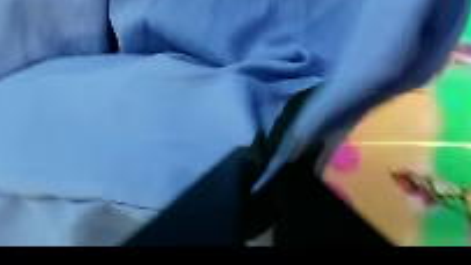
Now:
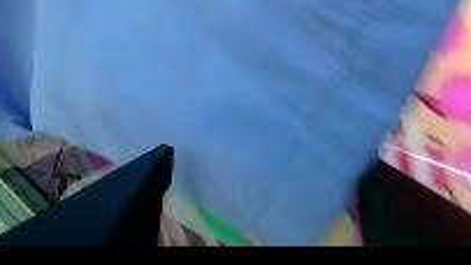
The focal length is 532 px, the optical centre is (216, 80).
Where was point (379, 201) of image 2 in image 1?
on the gripper
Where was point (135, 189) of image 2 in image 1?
on the gripper
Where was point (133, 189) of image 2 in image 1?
on the gripper
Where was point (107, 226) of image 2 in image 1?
on the gripper
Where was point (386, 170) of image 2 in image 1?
on the gripper
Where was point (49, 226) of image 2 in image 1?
on the gripper
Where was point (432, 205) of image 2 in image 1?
on the gripper
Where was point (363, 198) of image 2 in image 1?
on the gripper
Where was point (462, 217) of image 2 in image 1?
on the gripper
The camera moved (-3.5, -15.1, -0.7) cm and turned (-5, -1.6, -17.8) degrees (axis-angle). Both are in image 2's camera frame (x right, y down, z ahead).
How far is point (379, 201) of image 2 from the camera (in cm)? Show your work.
Match in image 1: it moves with the camera, so can't triangulate
Depth by eye ≈ 13.8 cm
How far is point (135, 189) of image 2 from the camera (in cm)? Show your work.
Match in image 1: it moves with the camera, so can't triangulate
Depth by eye ≈ 13.2 cm
